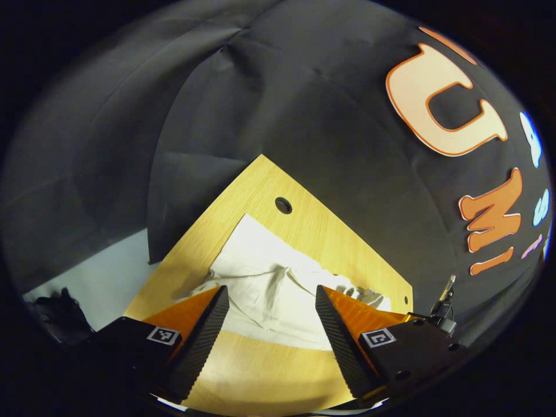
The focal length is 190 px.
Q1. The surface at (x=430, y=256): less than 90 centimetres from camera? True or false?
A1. True

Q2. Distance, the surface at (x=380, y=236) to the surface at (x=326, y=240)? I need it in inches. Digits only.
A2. 9.4

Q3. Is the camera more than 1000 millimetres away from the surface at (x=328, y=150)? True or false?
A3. False

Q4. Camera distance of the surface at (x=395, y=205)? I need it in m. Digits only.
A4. 0.478

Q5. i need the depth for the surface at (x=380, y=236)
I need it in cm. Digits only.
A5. 59.6

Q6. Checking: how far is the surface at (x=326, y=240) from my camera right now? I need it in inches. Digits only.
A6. 20.6

